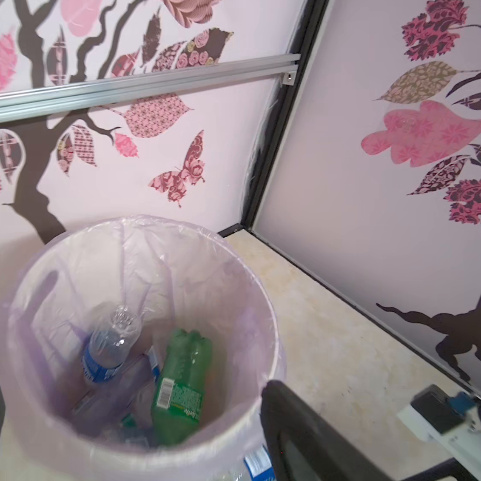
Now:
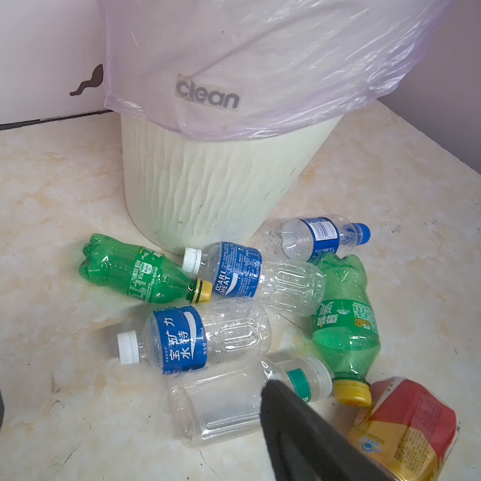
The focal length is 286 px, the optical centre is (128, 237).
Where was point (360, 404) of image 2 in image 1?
out of view
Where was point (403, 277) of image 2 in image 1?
hidden
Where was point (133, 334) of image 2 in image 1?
out of view
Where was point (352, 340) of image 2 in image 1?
out of view
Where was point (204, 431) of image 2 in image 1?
out of view
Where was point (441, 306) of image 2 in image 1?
out of view
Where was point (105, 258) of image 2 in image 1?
out of view
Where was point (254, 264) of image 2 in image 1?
out of view
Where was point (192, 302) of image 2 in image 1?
out of view
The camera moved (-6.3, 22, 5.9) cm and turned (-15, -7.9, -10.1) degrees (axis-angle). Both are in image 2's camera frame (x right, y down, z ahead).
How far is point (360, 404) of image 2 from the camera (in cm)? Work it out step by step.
Same point in image 1: out of view, so can't triangulate
Depth by eye ~ 28.4 cm
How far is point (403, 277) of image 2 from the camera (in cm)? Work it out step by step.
Same point in image 1: hidden, so can't triangulate
Depth by eye ~ 40.4 cm
